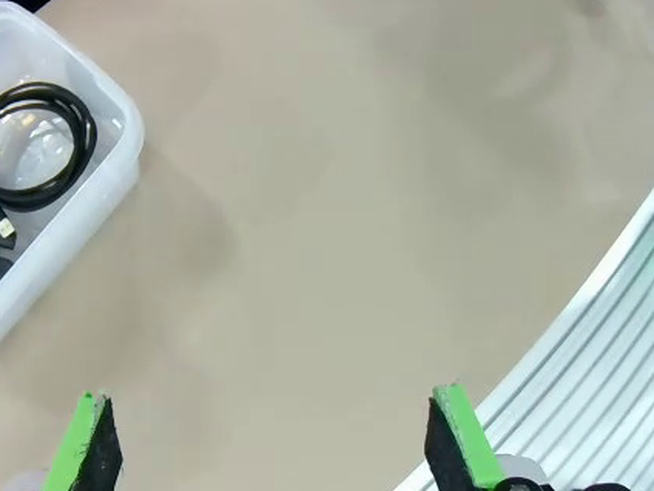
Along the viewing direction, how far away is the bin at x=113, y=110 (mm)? 405 mm
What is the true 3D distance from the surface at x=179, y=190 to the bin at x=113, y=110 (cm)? 10.9 cm
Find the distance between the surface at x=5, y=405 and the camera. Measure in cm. 43.3 cm
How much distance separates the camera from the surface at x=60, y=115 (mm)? 456 mm
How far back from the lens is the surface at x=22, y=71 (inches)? 18.2 in
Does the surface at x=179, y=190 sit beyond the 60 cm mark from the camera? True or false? false
